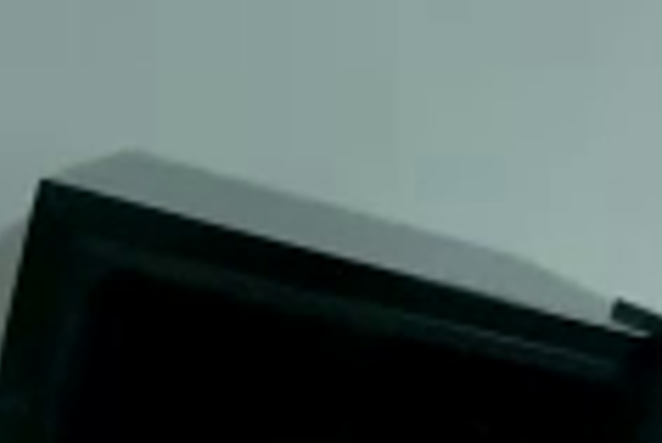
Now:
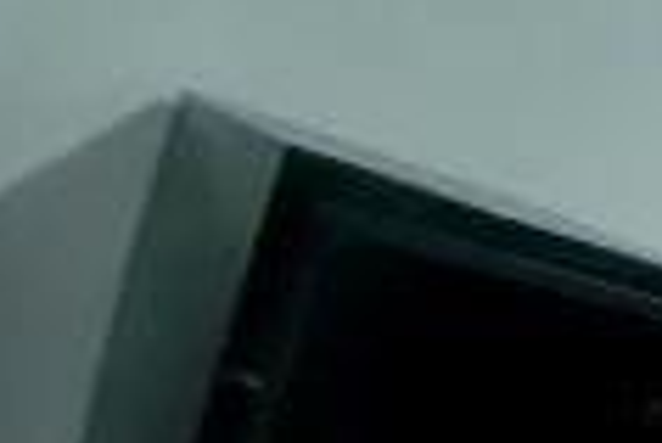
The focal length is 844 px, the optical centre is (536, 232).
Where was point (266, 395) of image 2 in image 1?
[44, 428]
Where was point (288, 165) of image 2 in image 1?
[46, 202]
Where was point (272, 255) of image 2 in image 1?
[37, 290]
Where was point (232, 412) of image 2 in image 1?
out of view
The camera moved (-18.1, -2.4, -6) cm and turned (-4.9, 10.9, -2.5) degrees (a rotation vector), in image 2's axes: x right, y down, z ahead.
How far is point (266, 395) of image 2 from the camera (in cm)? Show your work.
Same point in image 1: (44, 428)
Lens distortion: too large to triangulate
Estimated depth ≈ 38.6 cm
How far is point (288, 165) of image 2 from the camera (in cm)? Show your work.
Same point in image 1: (46, 202)
Lens distortion: too large to triangulate
Estimated depth ≈ 37.2 cm
